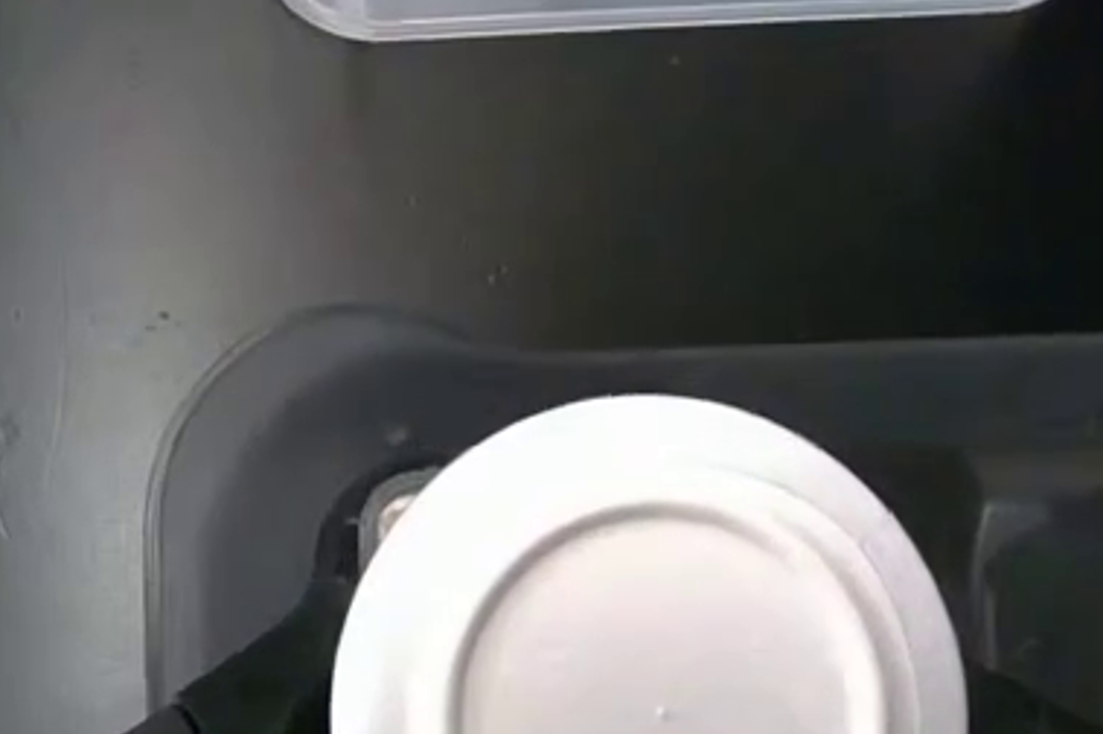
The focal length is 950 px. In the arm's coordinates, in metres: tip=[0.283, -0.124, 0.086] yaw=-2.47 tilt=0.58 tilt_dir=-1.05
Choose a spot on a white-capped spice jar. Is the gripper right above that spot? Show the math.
White-capped spice jar: at (650, 720)
Where the gripper would land: (567, 631)
Error right in the picture ~ -0.002 m
Error up in the picture ~ -0.009 m
Picture right, in the arm's axes = (cos(yaw), sin(yaw)) = (cos(-2.47), sin(-2.47)) = (-0.783, -0.622)
Picture up, in the arm's axes = (-sin(yaw), cos(yaw)) = (0.622, -0.783)
Move = error right * picture right + error up * picture up = -0.002 * (-0.783, -0.622) + (-0.009) * (0.622, -0.783) = (-0.004, 0.008) m
New position = tip + move = (0.283, -0.124) + (-0.004, 0.008) = (0.279, -0.116) m
Distance to move = sqrt((-0.004)**2 + 0.008**2) = 0.009 m
Lined up (within 0.02 m)? 0.009 < 0.02, so yes
